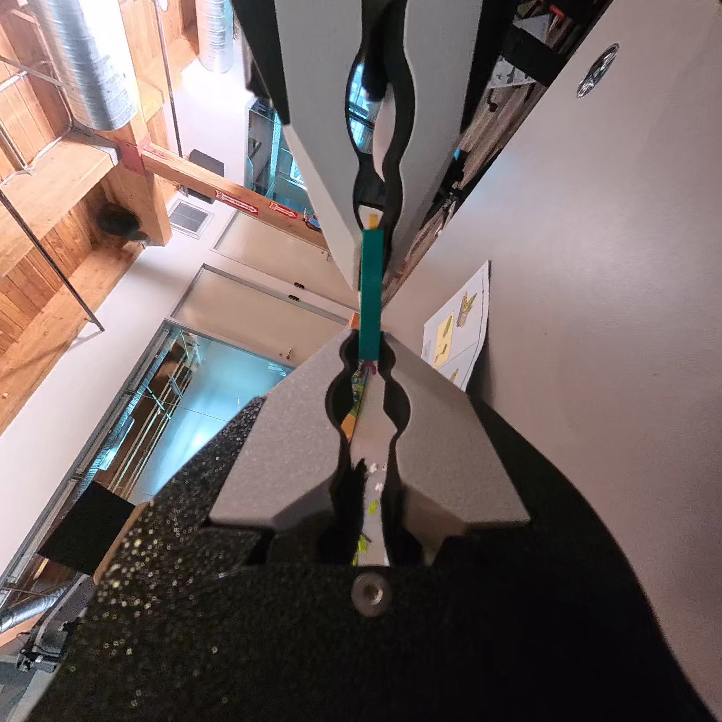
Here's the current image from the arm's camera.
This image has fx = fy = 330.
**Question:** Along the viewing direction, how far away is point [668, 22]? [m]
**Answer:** Around 0.208 m.

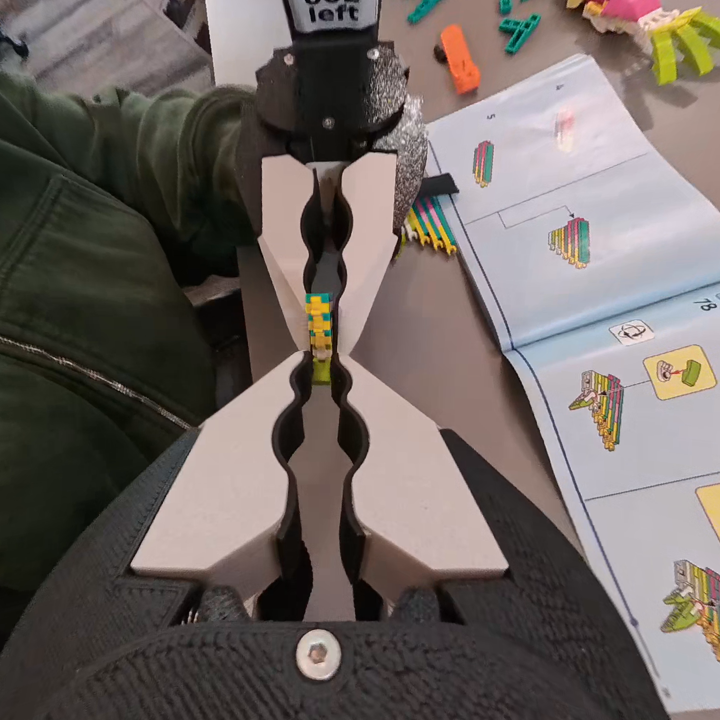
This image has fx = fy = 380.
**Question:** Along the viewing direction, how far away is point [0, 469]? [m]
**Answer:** Around 0.181 m.

